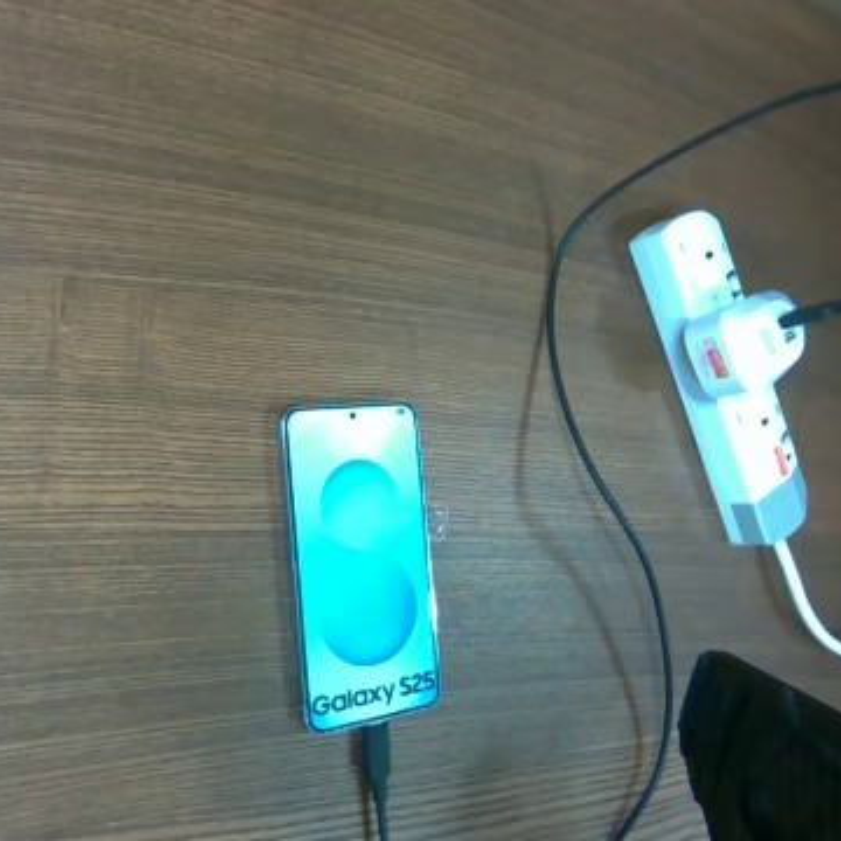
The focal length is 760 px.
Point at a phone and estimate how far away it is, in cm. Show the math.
Pixel: (353, 456)
Edges: (349, 405), (374, 719)
Span in the image = sqrt((374 - 349)^2 + (719 - 405)^2) = 315 px
True span ≈ 14.5 cm
Depth = focal length * true span / span in the image = 760 * 14.5 / 315 = 35.0 cm
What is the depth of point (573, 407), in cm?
42.8
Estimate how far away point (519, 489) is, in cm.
40.6
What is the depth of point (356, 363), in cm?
36.8
